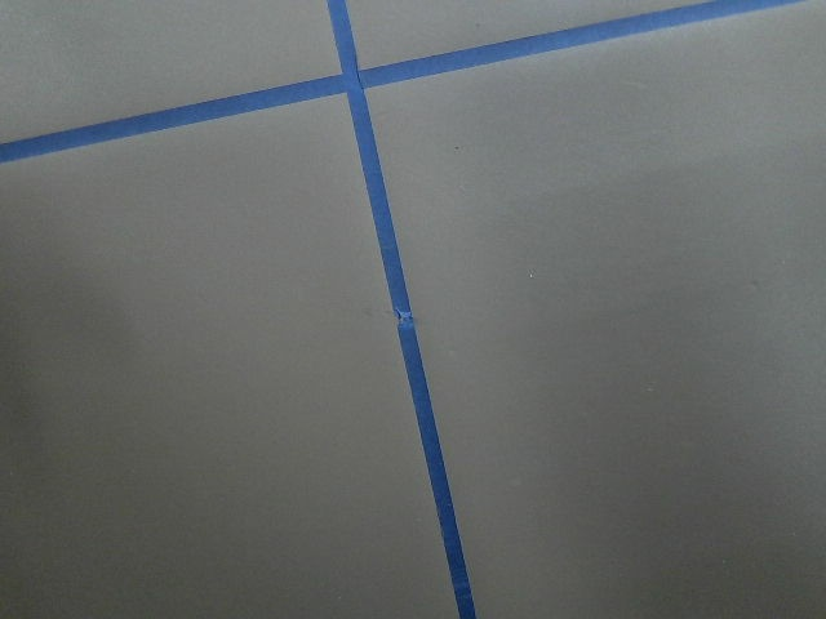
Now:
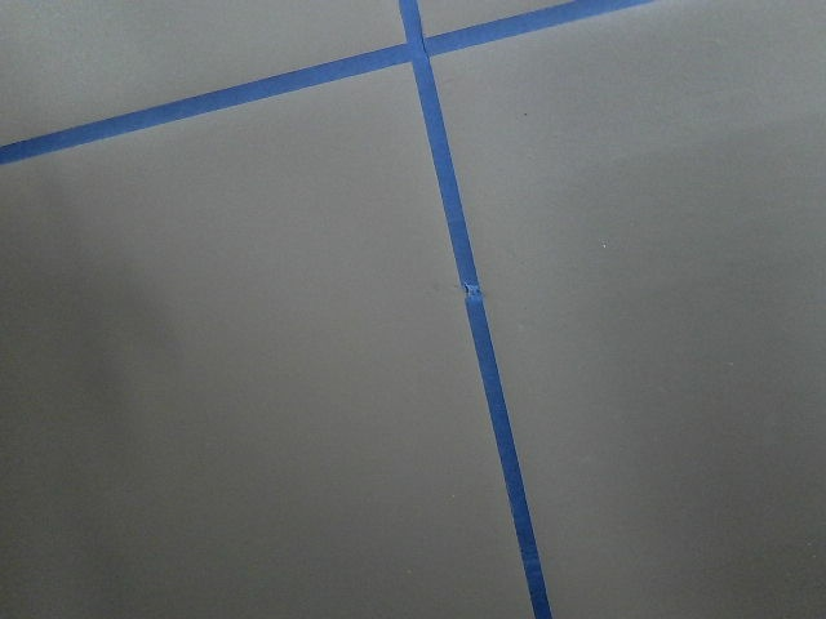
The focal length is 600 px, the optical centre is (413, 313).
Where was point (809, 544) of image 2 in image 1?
[723, 561]
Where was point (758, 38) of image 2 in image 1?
[673, 83]
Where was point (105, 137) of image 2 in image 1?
[30, 156]
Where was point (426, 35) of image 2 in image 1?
[361, 67]
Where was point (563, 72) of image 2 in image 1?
[492, 109]
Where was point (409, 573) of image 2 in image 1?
[340, 598]
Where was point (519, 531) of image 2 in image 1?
[449, 554]
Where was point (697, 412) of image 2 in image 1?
[618, 435]
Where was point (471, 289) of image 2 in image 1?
[403, 315]
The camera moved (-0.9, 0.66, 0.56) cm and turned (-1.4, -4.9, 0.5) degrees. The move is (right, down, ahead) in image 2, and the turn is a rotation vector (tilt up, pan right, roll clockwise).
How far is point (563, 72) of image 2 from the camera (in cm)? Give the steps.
Same point in image 1: (492, 109)
Lens distortion: small
Corrected for the turn = (492, 109) rotated by (1.4, 4.9, -0.5) degrees = (544, 88)
Shift in x = 544 - 563 = -19 px
Pixels from centre = 544 - 413 = 131 px
Depth = (focal length * move right - pixels from centre * move ahead) / shift = (600 * (-0.9) - 131 * 0.56) / (-19) = (-540 - 73.36) / (-19) = -613.36 / (-19) = 32.3 cm
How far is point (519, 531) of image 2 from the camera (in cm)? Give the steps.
Same point in image 1: (449, 554)
Lens distortion: small
Corrected for the turn = (449, 554) rotated by (1.4, 4.9, -0.5) degrees = (502, 539)
Shift in x = 502 - 519 = -17 px
Pixels from centre = 502 - 413 = 89 px
Depth = (focal length * move right - pixels from centre * move ahead) / shift = (600 * (-0.9) - 89 * 0.56) / (-17) = (-540 - 49.84) / (-17) = -589.84 / (-17) = 34.7 cm
